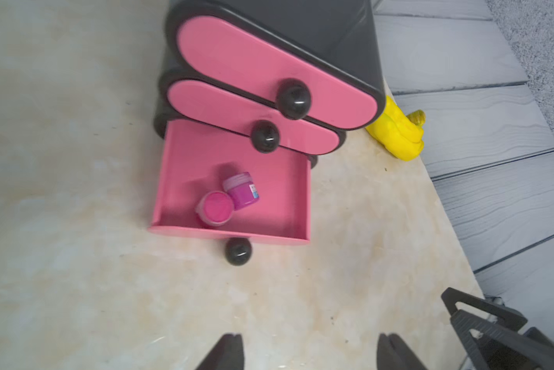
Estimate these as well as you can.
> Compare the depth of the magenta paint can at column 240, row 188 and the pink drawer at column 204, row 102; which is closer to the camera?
The pink drawer.
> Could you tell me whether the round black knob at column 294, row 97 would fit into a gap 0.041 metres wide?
Yes.
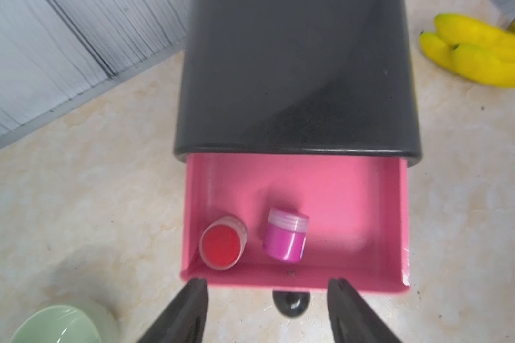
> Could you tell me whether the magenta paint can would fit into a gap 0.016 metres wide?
No.
